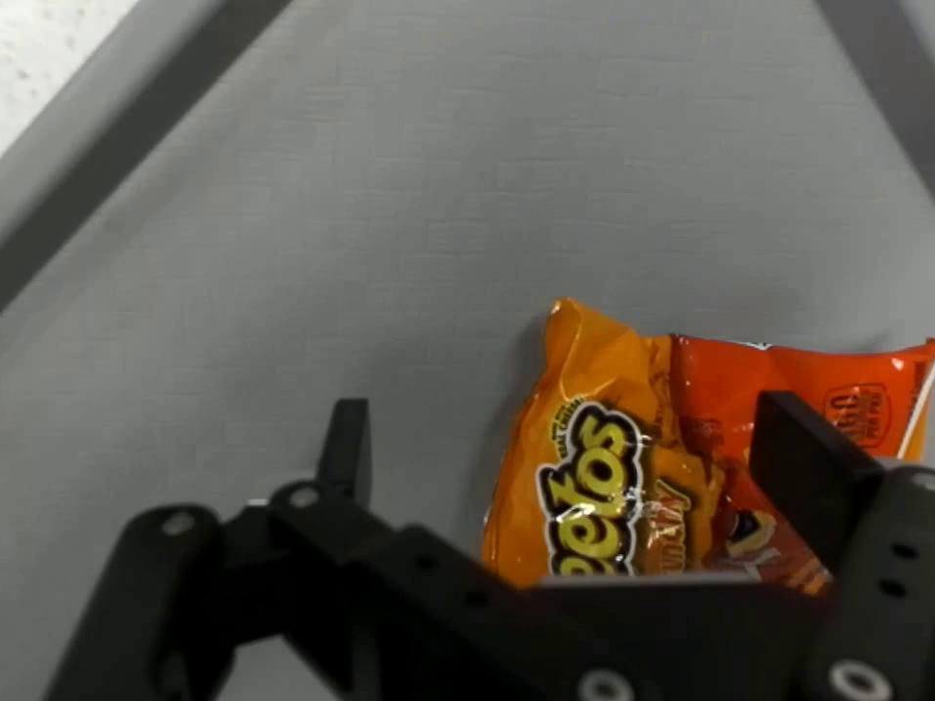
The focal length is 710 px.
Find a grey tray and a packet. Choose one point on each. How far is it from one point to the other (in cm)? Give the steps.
Grey tray: at (454, 159), depth ≈ 18.2 cm
Packet: at (605, 499), depth ≈ 18.5 cm
Offset in the image plane ≈ 9.6 cm
Depth offset = 18.5 - 18.2 = 0.3 cm
Total distance = √(offset in the image plane² + depth offset²) = √(9.6² + 0.3²) = 9.6 cm
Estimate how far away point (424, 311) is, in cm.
19.7
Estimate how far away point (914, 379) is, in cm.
18.7
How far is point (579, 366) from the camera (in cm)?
18.3
